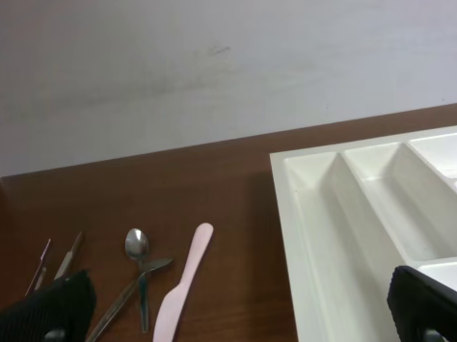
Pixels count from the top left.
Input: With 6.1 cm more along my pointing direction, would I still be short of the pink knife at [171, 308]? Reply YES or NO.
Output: YES.
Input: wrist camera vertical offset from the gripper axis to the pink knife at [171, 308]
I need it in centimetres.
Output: 17.7 down
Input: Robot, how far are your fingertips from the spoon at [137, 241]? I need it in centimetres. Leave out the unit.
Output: 30.5
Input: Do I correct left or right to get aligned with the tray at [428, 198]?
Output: right
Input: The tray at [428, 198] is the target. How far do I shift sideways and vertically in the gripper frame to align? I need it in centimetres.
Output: 20.3 right, 10.3 down
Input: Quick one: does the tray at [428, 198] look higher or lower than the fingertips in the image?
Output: Higher.
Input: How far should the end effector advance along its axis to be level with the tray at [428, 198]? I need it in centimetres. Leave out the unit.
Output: 22.5
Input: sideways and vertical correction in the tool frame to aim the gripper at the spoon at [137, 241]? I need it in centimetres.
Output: 12.6 left, 16.1 down
